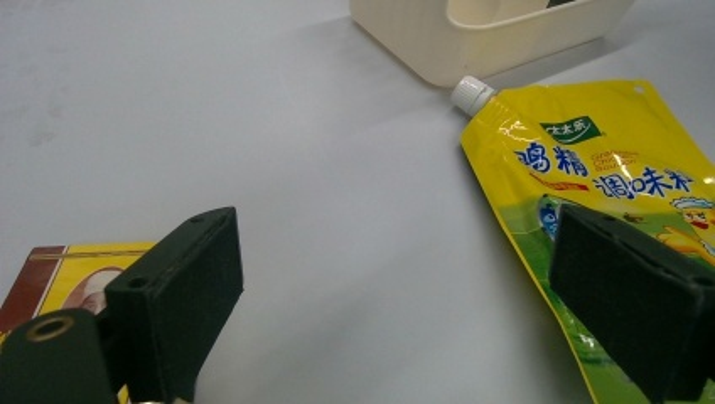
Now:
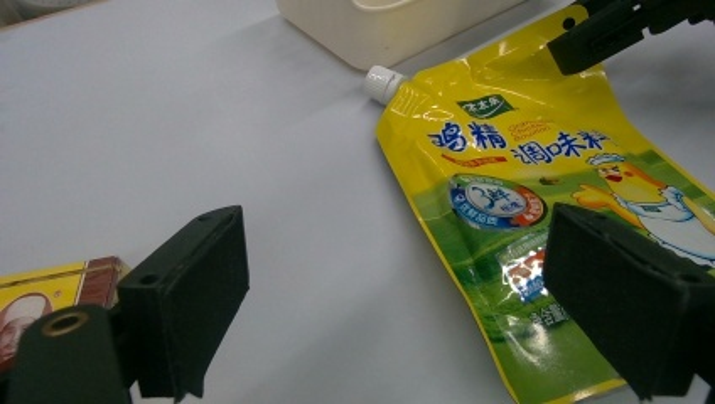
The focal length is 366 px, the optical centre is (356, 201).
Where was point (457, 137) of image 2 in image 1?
[542, 158]
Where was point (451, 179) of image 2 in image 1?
[540, 198]
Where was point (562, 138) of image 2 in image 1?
[647, 174]
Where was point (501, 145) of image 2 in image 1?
[583, 173]
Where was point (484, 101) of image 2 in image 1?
[568, 126]
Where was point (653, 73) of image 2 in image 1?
out of view
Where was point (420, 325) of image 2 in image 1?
[500, 338]
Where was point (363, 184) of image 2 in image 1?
[442, 189]
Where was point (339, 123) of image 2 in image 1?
[419, 126]
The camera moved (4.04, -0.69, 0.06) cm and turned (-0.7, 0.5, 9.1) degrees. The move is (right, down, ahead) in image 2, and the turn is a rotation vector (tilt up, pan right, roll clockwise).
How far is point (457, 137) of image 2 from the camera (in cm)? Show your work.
Same point in image 1: (542, 158)
Lens distortion: small
With the camera's turn undone = (542, 158) rotated by (0.7, -0.5, -9.1) degrees = (529, 125)
Shift in x = 529 - 457 = 72 px
Pixels from centre = 529 - 356 = 173 px
Depth = (focal length * move right - pixels from centre * move ahead) / shift = (366 * 4.04 - 173 * 0.06) / 72 = (1478.64 - 10.38) / 72 = 1468.26 / 72 = 20.4 cm
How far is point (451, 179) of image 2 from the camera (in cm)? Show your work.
Same point in image 1: (540, 198)
Lens distortion: small
With the camera's turn undone = (540, 198) rotated by (0.7, -0.5, -9.1) degrees = (533, 165)
Shift in x = 533 - 451 = 82 px
Pixels from centre = 533 - 356 = 177 px
Depth = (focal length * move right - pixels from centre * move ahead) / shift = (366 * 4.04 - 177 * 0.06) / 82 = (1478.64 - 10.62) / 82 = 1468.02 / 82 = 17.9 cm
